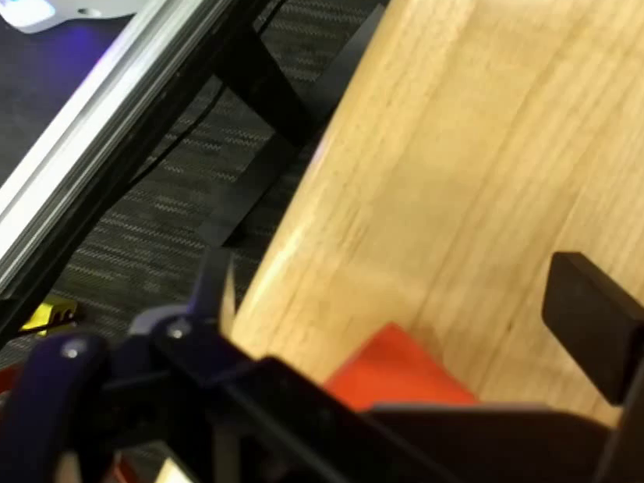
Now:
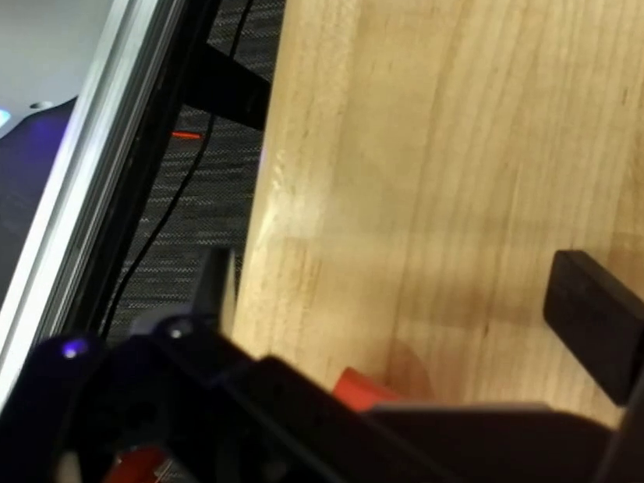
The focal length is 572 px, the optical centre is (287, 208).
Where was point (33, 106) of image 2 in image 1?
[81, 11]
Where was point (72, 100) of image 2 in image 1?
[123, 16]
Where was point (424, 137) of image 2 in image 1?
[502, 138]
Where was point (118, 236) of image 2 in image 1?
[127, 163]
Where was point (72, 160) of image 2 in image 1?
[110, 73]
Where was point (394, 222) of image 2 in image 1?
[450, 209]
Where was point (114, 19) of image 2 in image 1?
out of view
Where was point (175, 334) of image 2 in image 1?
on the gripper
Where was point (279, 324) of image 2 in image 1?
[311, 276]
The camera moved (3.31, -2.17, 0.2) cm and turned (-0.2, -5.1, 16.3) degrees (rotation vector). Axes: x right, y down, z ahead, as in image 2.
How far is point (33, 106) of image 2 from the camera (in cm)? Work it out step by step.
Same point in image 1: (81, 11)
Lens distortion: small
Without the rotation = (81, 11) rotated by (0.2, 5.1, -16.3) degrees = (91, 72)
Shift in x = 91 - 33 = 58 px
Pixels from centre = 91 - 287 = -196 px
Depth = (focal length * move right - pixels from centre * move ahead) / shift = (572 * 3.31 - (-196) * 0.2) / 58 = (1893.32 - (-39.2)) / 58 = 1932.52 / 58 = 33.3 cm
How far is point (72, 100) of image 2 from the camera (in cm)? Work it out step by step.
Same point in image 1: (123, 16)
Lens distortion: small
Without the rotation = (123, 16) rotated by (0.2, 5.1, -16.3) degrees = (130, 64)
Shift in x = 130 - 72 = 58 px
Pixels from centre = 130 - 287 = -157 px
Depth = (focal length * move right - pixels from centre * move ahead) / shift = (572 * 3.31 - (-157) * 0.2) / 58 = (1893.32 - (-31.4)) / 58 = 1924.72 / 58 = 33.2 cm
